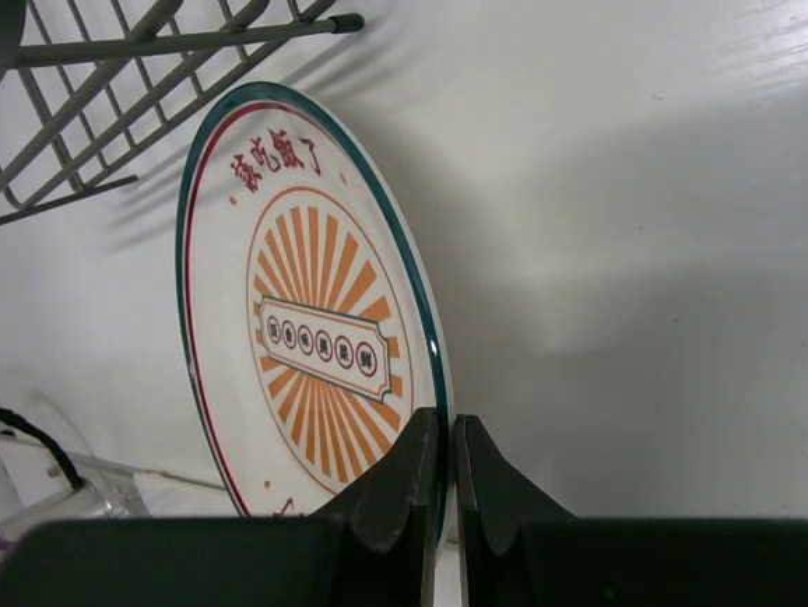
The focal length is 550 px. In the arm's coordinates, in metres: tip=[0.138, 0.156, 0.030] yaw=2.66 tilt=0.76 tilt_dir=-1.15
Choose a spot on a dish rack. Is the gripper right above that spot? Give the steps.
Dish rack: pixel (118, 48)
Where the gripper would land: (521, 366)
Error right in the picture: about -0.069 m
Error up in the picture: about 0.091 m
Picture right, in the arm's axes = (cos(yaw), sin(yaw)) = (cos(2.66), sin(2.66)) = (-0.886, 0.463)
Picture up, in the arm's axes = (-sin(yaw), cos(yaw)) = (-0.463, -0.886)
Move = error right * picture right + error up * picture up = -0.069 * (-0.886, 0.463) + 0.091 * (-0.463, -0.886) = (0.019, -0.113) m
Goal = tip + move = (0.138, 0.156) + (0.019, -0.113) = (0.157, 0.043) m
Length of the move = sqrt(0.019^2 + (-0.113)^2) = 0.115 m
Lined up (within 0.02 m)? 0.115 >= 0.02, so no
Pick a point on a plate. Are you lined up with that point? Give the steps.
Plate: pixel (311, 322)
Where the gripper would land: (521, 366)
Error right in the picture: about -0.086 m
Error up in the picture: about 0.000 m
Picture right, in the arm's axes = (cos(yaw), sin(yaw)) = (cos(2.66), sin(2.66)) = (-0.886, 0.463)
Picture up, in the arm's axes = (-sin(yaw), cos(yaw)) = (-0.463, -0.886)
Move = error right * picture right + error up * picture up = -0.086 * (-0.886, 0.463) + 0.000 * (-0.463, -0.886) = (0.076, -0.040) m
Goal = tip + move = (0.138, 0.156) + (0.076, -0.040) = (0.214, 0.116) m
Length of the move = sqrt(0.076^2 + (-0.040)^2) = 0.086 m
Lined up (within 0.02 m)? 0.086 >= 0.02, so no
